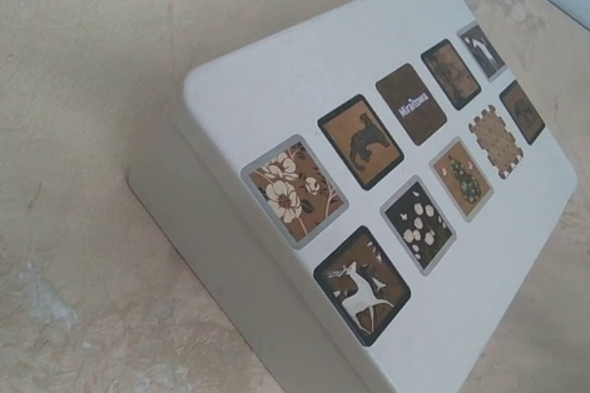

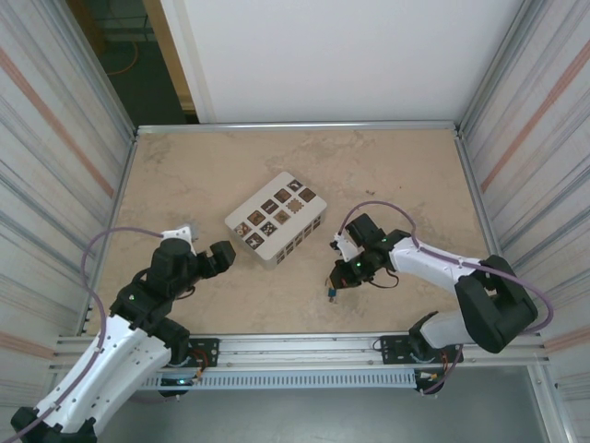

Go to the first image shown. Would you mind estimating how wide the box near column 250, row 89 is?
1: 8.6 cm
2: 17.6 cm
2
